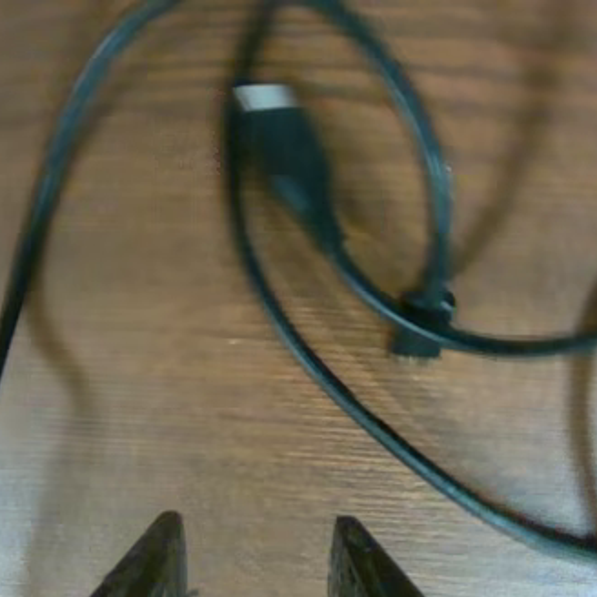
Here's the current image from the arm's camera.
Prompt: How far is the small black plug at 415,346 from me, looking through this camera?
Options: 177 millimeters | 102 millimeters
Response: 177 millimeters

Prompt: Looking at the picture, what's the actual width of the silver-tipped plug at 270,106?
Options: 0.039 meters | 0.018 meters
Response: 0.018 meters

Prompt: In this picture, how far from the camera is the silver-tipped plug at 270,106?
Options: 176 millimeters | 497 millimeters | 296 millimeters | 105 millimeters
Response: 176 millimeters

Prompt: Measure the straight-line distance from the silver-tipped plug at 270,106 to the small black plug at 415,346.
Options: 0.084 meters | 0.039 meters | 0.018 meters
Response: 0.084 meters

